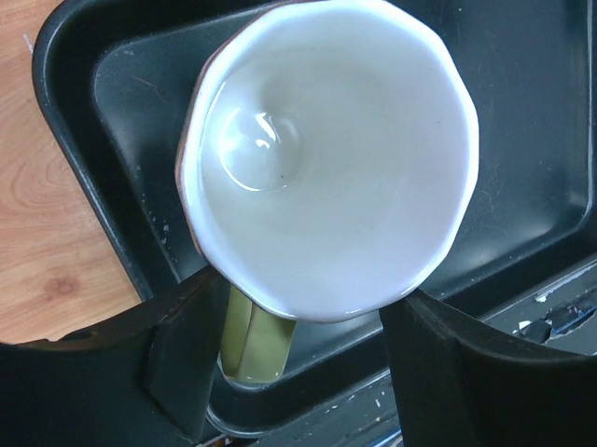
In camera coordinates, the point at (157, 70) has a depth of 7 in.
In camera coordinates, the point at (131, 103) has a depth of 7 in.
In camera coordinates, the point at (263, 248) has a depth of 5 in.
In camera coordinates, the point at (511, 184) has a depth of 10 in.
